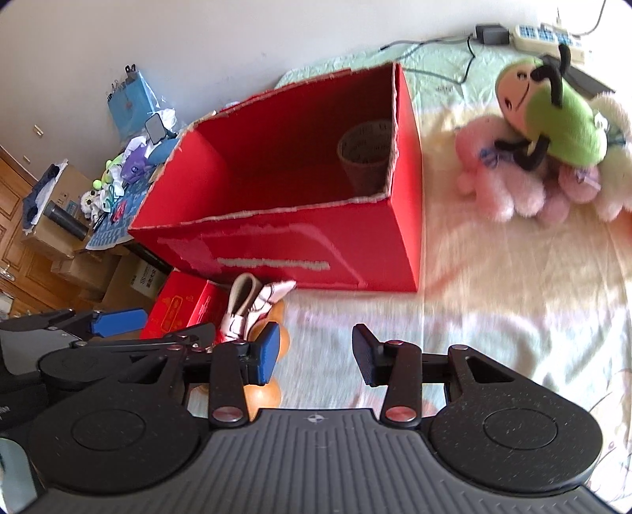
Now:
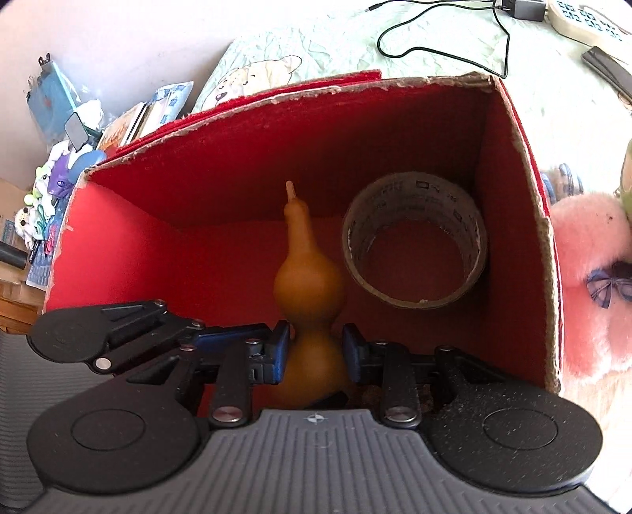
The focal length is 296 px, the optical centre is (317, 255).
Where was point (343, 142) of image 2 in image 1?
[338, 103]
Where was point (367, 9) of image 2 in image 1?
[380, 50]
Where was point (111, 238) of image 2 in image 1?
[202, 165]
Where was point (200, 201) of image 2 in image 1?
[262, 148]
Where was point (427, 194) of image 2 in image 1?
[387, 133]
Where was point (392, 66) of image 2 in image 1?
hidden
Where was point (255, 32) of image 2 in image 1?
[301, 67]
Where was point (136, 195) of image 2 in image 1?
[223, 143]
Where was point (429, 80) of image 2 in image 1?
[368, 68]
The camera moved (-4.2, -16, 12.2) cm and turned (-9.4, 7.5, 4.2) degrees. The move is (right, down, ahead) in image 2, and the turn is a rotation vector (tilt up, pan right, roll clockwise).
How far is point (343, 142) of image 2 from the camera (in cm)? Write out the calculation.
Same point in image 1: (338, 103)
Lens distortion: too large to triangulate
Depth by eye ≈ 15.0 cm
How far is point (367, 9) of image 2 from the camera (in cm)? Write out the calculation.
Same point in image 1: (380, 50)
Lens distortion: too large to triangulate
Depth by eye ≈ 34.4 cm
